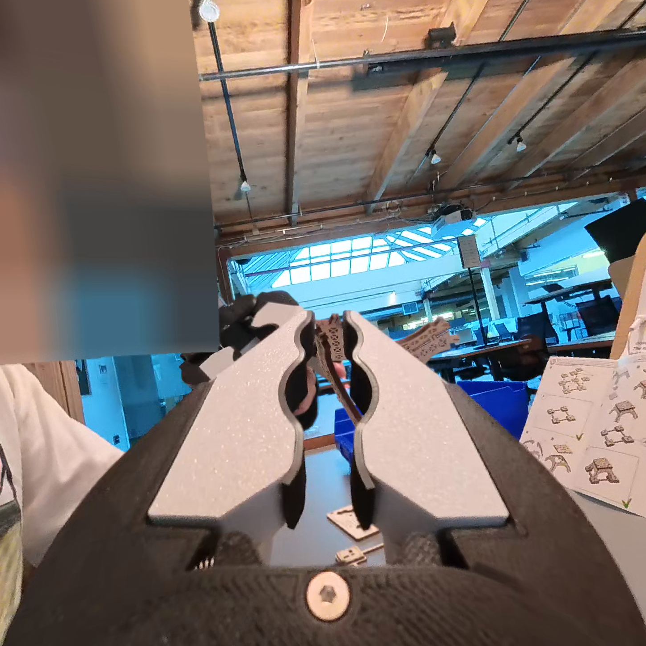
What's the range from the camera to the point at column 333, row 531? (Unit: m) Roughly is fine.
About 0.41 m
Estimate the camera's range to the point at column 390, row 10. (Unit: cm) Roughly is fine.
About 289 cm
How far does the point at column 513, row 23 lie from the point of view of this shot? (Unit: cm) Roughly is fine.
About 322 cm
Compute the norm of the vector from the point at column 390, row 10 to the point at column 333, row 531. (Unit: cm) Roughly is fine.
About 362 cm
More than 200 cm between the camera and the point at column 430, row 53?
Yes
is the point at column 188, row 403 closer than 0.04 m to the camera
No
